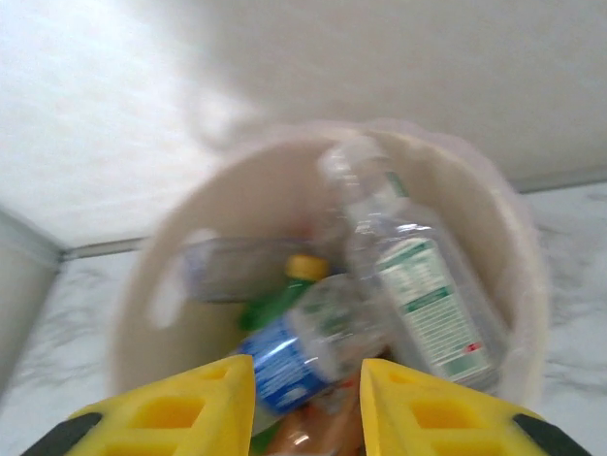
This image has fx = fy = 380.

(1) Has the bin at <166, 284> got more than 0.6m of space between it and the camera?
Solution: no
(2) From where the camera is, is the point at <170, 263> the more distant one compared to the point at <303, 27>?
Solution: no
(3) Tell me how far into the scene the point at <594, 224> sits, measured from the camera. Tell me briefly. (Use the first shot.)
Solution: Maybe 0.477m.
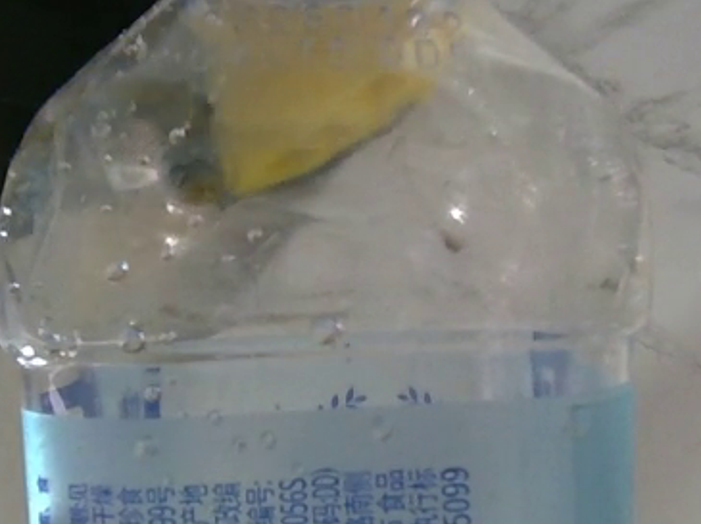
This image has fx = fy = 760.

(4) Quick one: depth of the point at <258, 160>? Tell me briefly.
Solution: 0.066m, roughly.
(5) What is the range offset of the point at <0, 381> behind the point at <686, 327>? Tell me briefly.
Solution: 0.217m, approximately.
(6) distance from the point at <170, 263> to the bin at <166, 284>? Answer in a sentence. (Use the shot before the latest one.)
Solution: I'd say 0.017m.
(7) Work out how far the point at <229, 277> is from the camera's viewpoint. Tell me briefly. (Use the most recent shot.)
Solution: Close to 0.061m.
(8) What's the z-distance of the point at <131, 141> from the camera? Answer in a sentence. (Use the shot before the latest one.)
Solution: The depth is 0.548m.
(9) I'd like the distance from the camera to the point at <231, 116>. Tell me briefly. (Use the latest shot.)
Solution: Maybe 0.068m.
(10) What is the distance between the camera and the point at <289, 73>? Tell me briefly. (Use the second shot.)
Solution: Maybe 0.069m.
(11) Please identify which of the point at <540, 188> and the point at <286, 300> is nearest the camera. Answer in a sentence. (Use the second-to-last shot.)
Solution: The point at <286, 300> sits closer.
